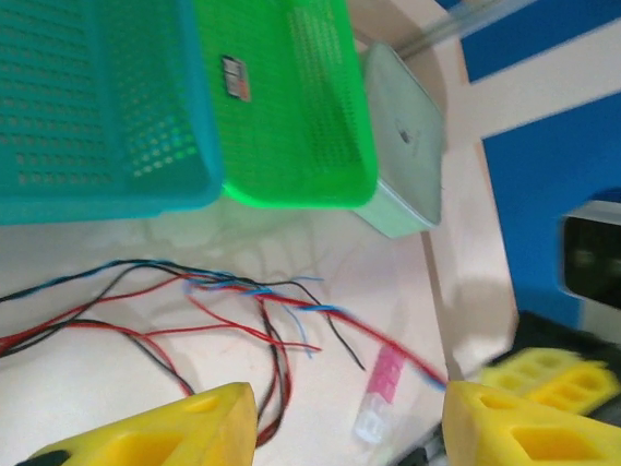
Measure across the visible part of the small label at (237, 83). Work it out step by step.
Physical span ≈ 5.4 cm
Opposite edges: (233, 58), (240, 100)
Span in pixels = √((240 − 233)² + (100 − 58)²) = 43 px
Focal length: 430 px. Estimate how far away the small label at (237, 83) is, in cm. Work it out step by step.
Distance = focal length × physical span / span in pixels = 430 × 5.4 / 43 = 54.0 cm
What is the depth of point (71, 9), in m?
0.384
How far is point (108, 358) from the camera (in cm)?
35.9
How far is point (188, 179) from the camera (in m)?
0.354
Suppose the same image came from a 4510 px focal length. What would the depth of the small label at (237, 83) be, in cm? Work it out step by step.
Distance = focal length × physical span / span in pixels = 4510 × 5.4 / 43 = 566.4 cm
